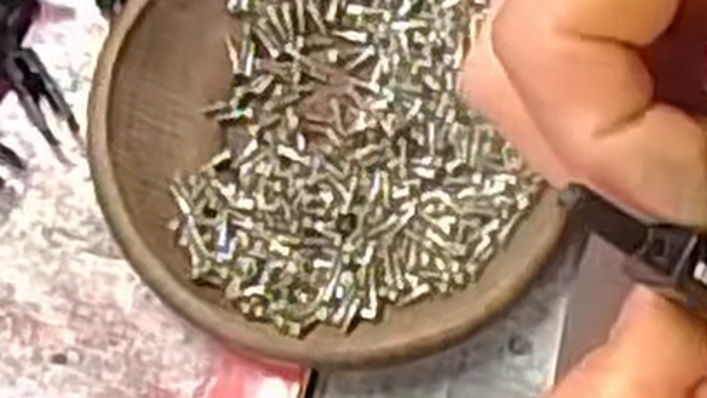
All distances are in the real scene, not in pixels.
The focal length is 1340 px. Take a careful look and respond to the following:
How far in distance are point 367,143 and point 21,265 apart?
0.292 feet

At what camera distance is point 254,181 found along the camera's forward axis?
1.058 feet

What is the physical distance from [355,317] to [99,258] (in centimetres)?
6.6

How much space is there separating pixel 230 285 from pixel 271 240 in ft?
0.048

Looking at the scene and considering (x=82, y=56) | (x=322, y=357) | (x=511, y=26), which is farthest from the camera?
(x=82, y=56)

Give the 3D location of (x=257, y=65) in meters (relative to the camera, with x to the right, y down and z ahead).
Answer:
(-0.024, -0.033, 0.333)

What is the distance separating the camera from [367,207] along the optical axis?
32.2 centimetres

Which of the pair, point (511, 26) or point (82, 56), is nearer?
point (511, 26)

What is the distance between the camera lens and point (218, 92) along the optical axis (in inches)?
13.03

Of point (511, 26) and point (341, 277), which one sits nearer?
point (511, 26)

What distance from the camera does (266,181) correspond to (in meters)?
0.323

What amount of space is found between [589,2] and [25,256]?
0.182 meters

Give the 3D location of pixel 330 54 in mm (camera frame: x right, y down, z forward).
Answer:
(-6, -36, 336)

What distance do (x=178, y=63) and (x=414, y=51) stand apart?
58 mm

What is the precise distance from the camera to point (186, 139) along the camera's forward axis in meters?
0.325

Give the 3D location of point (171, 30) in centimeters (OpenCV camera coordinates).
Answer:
(-4.5, -4.2, 33.0)

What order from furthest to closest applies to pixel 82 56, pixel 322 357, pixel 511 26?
pixel 82 56 > pixel 322 357 > pixel 511 26

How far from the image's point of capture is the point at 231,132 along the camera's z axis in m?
0.329

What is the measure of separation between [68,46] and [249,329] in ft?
0.307

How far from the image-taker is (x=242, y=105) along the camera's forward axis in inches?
13.05

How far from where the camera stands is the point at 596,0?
193 millimetres

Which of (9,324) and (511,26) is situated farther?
(9,324)

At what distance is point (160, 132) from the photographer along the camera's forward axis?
12.73 inches
